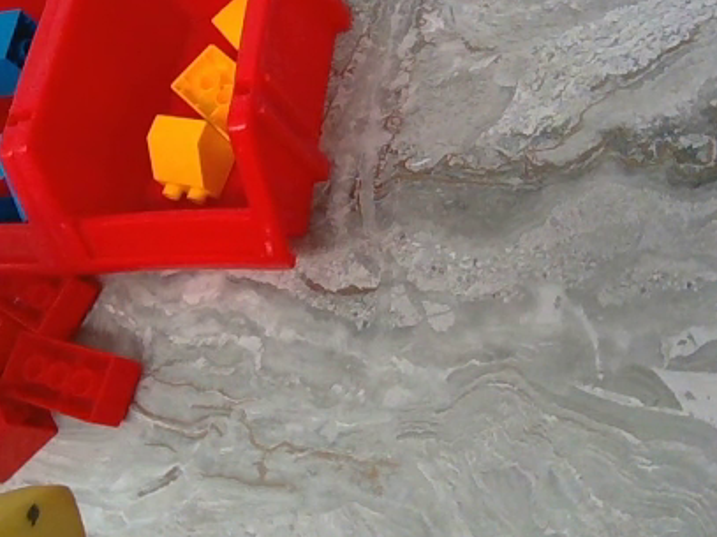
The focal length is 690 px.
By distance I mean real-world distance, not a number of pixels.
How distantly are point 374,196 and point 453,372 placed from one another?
9.4cm

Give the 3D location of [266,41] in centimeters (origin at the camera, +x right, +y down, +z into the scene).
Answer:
(-3.7, -9.4, 28.5)

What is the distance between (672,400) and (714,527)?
0.147 ft

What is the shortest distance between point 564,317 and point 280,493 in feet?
0.46

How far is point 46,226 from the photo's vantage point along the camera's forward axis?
13.06 inches

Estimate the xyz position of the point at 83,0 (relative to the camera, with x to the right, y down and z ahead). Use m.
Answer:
(-0.133, -0.130, 0.341)

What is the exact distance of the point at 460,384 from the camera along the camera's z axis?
28.0cm

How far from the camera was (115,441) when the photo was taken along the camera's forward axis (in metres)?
0.34

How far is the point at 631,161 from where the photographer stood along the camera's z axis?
28.2cm

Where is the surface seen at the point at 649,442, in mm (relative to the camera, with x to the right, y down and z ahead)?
(107, 64, 244)

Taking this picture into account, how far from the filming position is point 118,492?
0.33 m

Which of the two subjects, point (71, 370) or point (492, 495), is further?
point (71, 370)

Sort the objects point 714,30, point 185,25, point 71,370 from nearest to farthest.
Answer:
1. point 714,30
2. point 71,370
3. point 185,25

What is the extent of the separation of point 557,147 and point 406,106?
0.263 feet

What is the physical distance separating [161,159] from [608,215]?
21.5 centimetres

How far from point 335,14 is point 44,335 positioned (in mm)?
217

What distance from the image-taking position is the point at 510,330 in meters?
0.28

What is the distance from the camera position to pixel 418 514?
0.27m

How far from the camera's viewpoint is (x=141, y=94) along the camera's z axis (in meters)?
0.38

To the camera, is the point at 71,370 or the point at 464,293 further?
the point at 71,370

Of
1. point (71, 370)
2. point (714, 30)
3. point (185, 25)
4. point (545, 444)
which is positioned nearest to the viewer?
point (545, 444)

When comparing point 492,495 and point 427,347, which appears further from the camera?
point 427,347

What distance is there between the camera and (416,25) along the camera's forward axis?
1.154 feet
